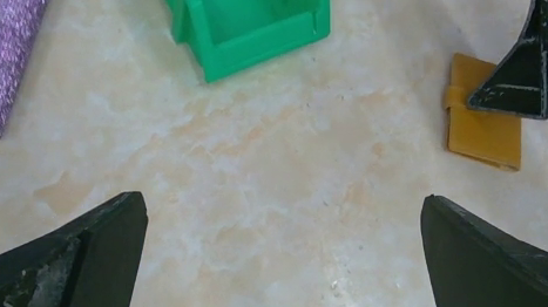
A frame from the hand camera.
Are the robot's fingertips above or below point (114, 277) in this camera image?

above

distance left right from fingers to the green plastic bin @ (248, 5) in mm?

29 millimetres left

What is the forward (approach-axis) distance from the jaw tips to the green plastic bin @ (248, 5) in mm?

313 millimetres

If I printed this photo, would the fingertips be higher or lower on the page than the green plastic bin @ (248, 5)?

lower

